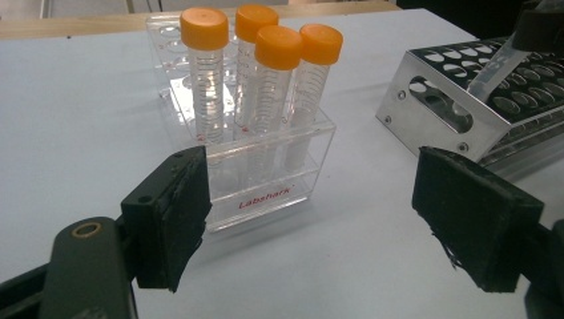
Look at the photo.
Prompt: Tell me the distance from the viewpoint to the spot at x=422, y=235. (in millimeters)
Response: approx. 207 millimeters

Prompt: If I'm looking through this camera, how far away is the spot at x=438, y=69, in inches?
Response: approx. 9.0 inches

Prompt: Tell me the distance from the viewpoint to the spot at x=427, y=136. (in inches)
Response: approx. 9.8 inches

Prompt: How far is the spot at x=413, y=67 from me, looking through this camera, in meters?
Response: approx. 0.245 meters

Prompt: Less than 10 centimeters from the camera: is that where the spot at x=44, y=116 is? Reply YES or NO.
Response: NO

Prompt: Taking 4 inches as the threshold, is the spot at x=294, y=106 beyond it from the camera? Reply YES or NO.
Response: YES

